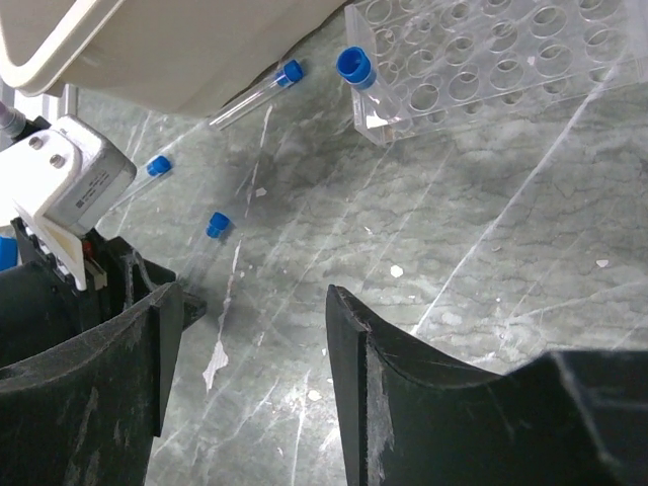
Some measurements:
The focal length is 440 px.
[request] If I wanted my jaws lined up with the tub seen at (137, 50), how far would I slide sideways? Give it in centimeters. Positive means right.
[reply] -6.7
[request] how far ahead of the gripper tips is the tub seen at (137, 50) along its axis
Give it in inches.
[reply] 5.9
